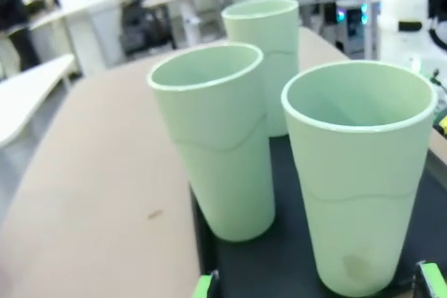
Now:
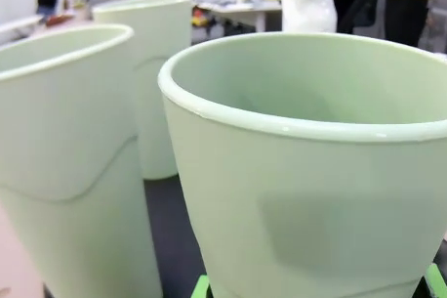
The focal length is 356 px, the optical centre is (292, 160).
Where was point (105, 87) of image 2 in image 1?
[251, 94]
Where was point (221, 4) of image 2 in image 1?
out of view
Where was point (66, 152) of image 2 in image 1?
[230, 126]
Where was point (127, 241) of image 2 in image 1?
[257, 174]
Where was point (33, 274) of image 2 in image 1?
[181, 200]
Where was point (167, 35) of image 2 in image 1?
[280, 37]
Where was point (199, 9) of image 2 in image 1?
out of view
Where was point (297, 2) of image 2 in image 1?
out of view
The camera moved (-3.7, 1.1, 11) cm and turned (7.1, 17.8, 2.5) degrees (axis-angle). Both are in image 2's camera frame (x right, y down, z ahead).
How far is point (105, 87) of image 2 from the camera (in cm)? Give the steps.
Match in image 1: (251, 94)
Lens distortion: too large to triangulate
Depth by eye ≈ 10.6 cm
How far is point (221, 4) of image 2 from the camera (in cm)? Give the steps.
Match in image 1: out of view, so can't triangulate
Depth by eye ≈ 202.4 cm
